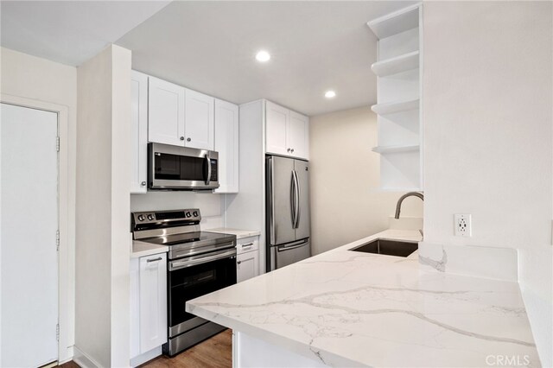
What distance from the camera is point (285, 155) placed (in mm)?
3701

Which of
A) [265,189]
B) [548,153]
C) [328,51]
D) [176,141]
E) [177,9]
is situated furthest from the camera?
[265,189]

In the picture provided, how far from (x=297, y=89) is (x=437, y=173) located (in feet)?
6.00

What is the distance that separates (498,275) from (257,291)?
3.56ft

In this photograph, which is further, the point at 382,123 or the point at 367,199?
the point at 367,199

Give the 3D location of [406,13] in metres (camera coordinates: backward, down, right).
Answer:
(-1.69, -0.94, 0.72)

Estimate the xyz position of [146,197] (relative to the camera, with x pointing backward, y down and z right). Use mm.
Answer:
(-2945, 129, -1252)

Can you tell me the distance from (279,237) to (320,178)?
109 centimetres

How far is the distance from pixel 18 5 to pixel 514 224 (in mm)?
2723

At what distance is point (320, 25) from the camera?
6.13 feet

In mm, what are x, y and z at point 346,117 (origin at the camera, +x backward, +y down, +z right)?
(-3861, -834, 878)

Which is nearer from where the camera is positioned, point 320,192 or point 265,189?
point 265,189

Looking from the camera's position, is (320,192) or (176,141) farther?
(320,192)

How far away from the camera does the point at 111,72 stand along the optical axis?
206cm

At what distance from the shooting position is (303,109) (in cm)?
379

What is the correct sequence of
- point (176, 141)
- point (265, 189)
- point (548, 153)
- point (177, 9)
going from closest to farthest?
point (548, 153) → point (177, 9) → point (176, 141) → point (265, 189)

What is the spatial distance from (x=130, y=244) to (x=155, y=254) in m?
0.27

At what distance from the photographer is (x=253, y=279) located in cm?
145

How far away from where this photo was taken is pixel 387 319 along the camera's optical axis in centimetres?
97

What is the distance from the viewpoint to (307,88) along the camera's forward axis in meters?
3.01

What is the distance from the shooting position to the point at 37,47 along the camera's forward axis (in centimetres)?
210

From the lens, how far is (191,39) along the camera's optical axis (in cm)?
203

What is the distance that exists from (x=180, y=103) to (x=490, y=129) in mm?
2469
